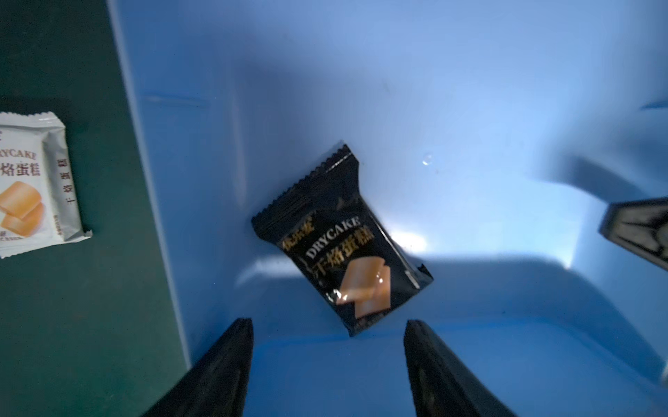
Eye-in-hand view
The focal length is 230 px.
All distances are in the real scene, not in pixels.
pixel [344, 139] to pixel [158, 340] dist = 8 inches
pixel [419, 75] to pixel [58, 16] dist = 8 inches
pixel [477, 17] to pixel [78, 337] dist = 13 inches
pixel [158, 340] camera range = 7 inches
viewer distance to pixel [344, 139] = 5 inches
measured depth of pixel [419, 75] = 5 inches
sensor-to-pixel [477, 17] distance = 4 inches
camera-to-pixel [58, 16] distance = 5 inches
